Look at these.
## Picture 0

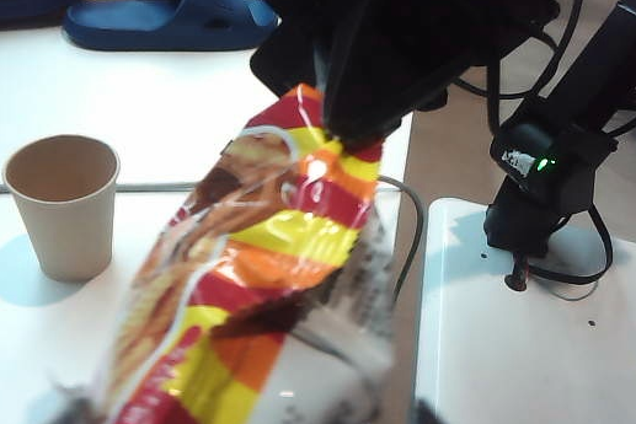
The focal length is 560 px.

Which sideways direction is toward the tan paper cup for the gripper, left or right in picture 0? Left.
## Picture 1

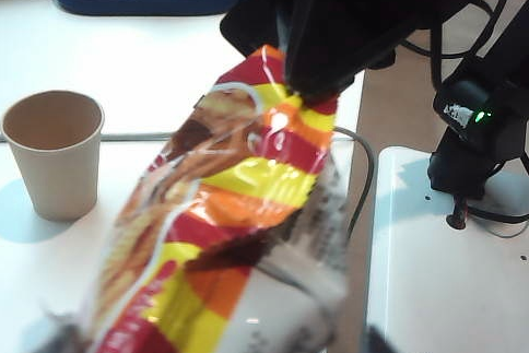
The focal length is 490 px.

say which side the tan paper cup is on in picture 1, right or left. Left.
